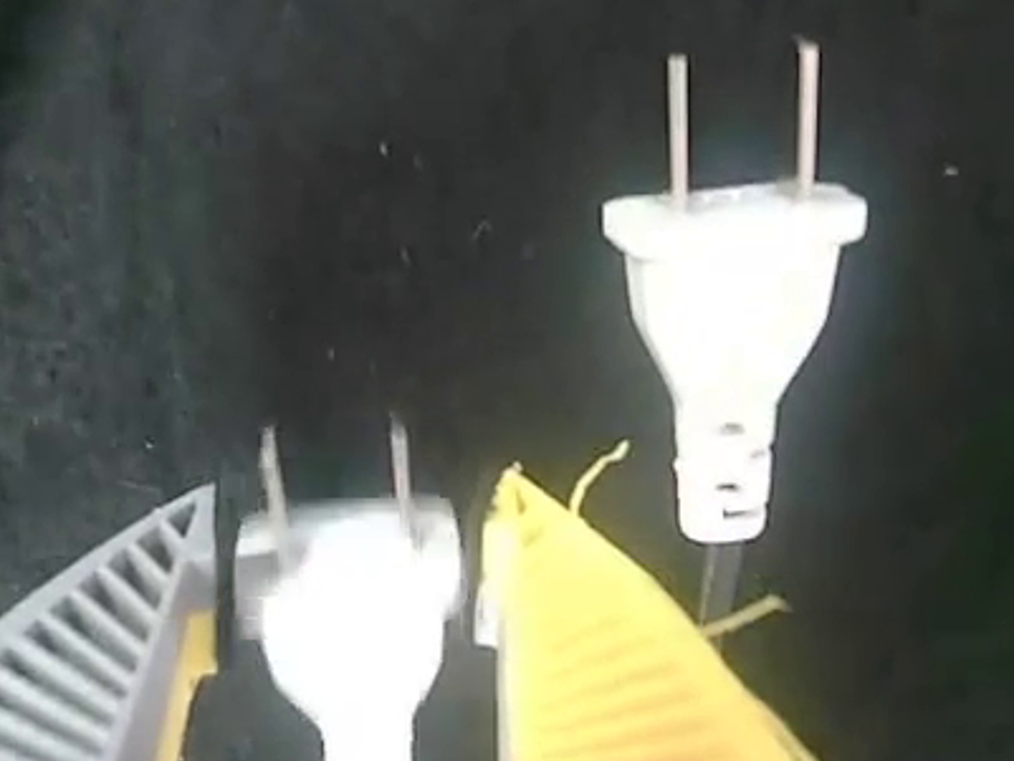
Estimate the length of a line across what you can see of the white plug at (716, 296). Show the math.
Real span ≈ 1.9 cm
Edge pixels: (634, 318), (834, 266)
Span in pixels = √((834 − 634)² + (318 − 266)²) = 207 px
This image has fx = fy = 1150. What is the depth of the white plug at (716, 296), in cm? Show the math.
Distance = focal length × real span ÷ span in pixels = 1150 × 1.9 ÷ 207 = 10.6 cm
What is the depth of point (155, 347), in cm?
12.4
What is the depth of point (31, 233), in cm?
12.0
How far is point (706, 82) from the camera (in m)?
0.113
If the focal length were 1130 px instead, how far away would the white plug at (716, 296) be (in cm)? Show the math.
Distance = focal length × real span ÷ span in pixels = 1130 × 1.9 ÷ 207 = 10.4 cm
